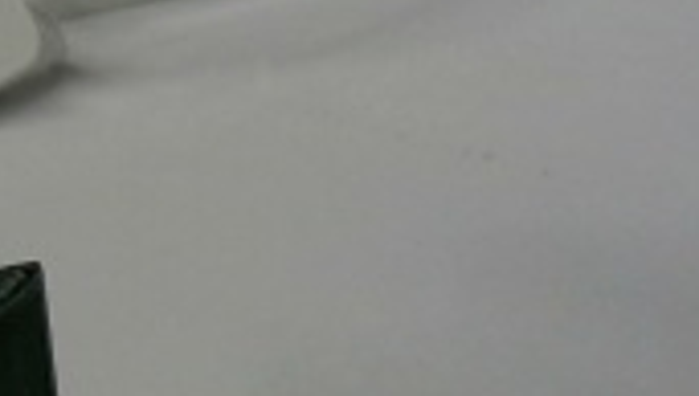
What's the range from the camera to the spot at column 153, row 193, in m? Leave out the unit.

0.220

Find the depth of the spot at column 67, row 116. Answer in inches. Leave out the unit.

10.0

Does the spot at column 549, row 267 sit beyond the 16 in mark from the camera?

No

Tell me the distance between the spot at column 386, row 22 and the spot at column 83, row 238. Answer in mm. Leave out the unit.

106

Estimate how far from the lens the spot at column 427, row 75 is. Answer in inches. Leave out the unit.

9.2

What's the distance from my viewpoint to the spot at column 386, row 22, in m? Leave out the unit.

0.258

